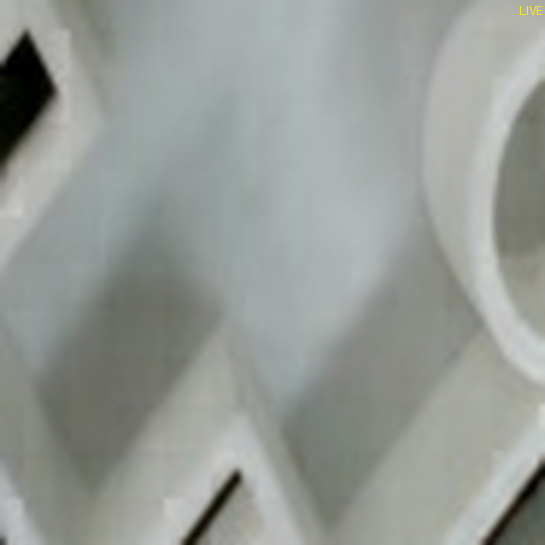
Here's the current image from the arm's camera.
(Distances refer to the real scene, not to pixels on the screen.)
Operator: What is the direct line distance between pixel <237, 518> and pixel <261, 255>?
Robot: Around 0.027 meters
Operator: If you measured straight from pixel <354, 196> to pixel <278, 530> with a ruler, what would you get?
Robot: Around 0.039 meters
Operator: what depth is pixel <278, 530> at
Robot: Around 0.146 meters
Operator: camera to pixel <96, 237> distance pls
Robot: Around 0.161 meters
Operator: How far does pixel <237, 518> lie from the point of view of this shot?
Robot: Around 0.157 meters
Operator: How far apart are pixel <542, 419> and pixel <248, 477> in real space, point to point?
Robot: Around 0.047 meters
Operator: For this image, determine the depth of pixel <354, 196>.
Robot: Around 0.166 meters
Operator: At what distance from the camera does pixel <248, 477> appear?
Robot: Around 0.145 meters
